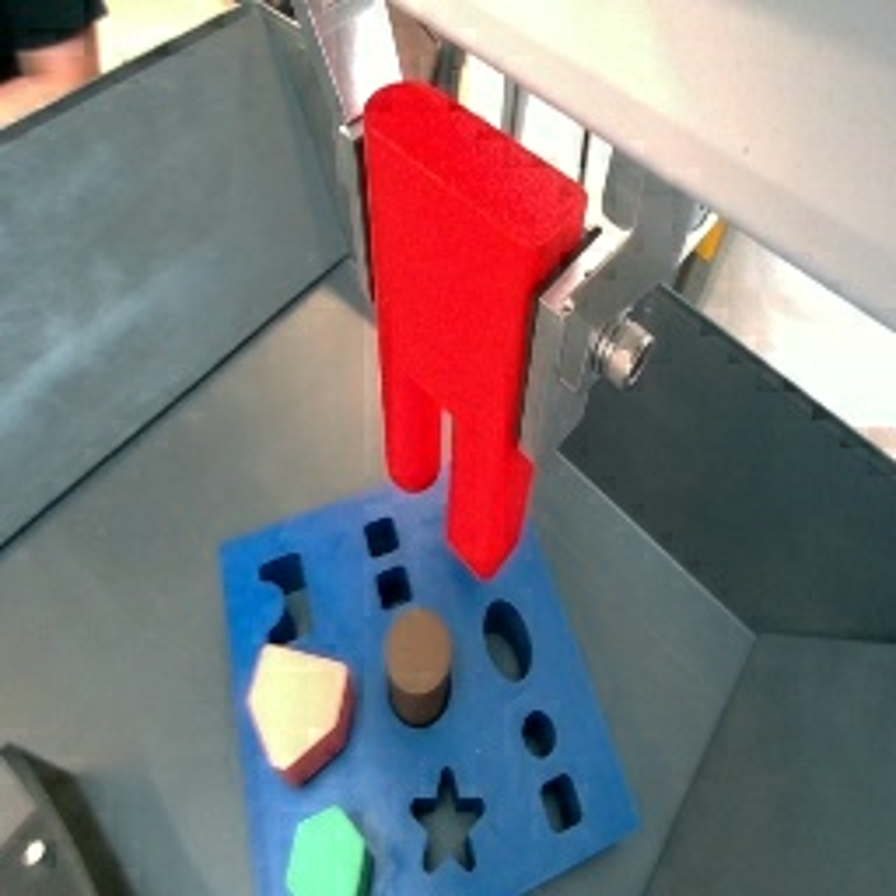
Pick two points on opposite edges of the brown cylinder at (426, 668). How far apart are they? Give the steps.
Actual size: about 3.7 cm
Endpoints: (386, 668), (449, 668)
Size in the image = 449 - 386 = 63 px
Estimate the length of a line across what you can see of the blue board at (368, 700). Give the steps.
Actual size: about 23.4 cm
Endpoints: (240, 716), (587, 675)
Size in the image = sqrt((587 - 240)^2 + (716 - 675)^2) = 349 px
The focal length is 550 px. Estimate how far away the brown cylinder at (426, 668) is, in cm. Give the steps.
Depth = focal length * actual size / size in the image = 550 * 3.7 / 63 = 32.3 cm
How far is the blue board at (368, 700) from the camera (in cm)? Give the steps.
Depth = focal length * actual size / size in the image = 550 * 23.4 / 349 = 36.9 cm
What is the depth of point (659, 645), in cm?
43.6
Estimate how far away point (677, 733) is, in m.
0.407
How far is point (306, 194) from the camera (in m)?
0.590
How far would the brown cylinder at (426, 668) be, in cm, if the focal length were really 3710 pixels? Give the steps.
Depth = focal length * actual size / size in the image = 3710 * 3.7 / 63 = 217.9 cm
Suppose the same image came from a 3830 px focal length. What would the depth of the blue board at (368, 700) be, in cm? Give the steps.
Depth = focal length * actual size / size in the image = 3830 * 23.4 / 349 = 256.8 cm
